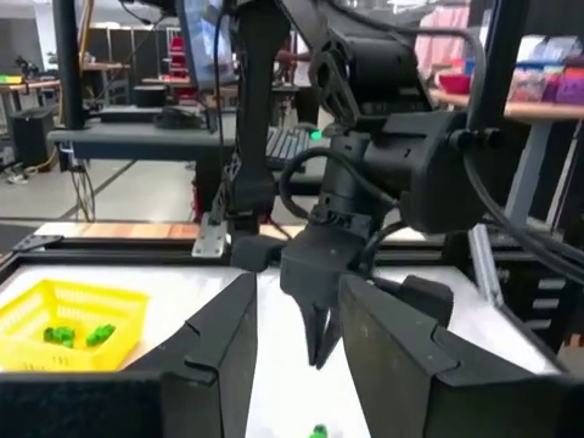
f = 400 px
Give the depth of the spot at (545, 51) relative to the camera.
Roughly 7.2 ft from the viewpoint.
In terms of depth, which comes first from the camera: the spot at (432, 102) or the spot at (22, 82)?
The nearer one is the spot at (432, 102).
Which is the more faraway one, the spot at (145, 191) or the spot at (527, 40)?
Farther: the spot at (145, 191)
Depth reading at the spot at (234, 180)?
Roughly 1.9 ft.
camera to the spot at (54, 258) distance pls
Maybe 2.0 ft.
